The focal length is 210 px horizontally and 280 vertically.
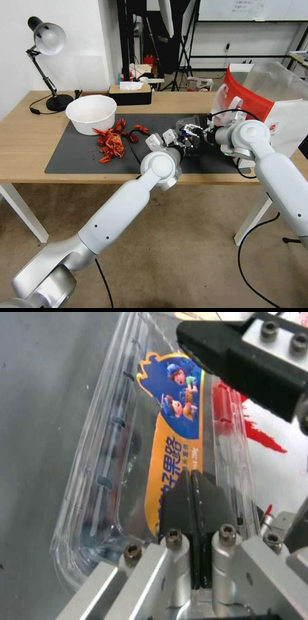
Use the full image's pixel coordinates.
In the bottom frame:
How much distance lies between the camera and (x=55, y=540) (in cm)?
11.4

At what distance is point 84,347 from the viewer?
17.0 centimetres

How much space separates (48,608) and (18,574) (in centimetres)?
1.8

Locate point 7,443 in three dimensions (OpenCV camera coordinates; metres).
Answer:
(-0.074, -0.008, 0.113)

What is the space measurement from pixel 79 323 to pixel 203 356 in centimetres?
12.9

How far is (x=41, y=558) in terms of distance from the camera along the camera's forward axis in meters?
0.107

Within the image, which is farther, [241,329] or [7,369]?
[7,369]

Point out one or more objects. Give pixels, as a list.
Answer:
- lid (177, 439)

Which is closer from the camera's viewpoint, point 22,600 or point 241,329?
point 241,329

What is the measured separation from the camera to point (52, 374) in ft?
0.471

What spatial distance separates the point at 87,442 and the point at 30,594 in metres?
0.072

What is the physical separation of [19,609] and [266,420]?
0.842ft

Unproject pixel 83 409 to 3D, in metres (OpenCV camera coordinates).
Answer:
(-0.049, -0.029, 0.151)

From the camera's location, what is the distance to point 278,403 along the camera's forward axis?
6.4 centimetres

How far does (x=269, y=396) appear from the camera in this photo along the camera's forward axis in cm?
6.5

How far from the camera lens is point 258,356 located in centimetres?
6.6

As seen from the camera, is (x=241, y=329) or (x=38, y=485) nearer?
(x=241, y=329)

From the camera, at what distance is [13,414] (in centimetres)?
12.0
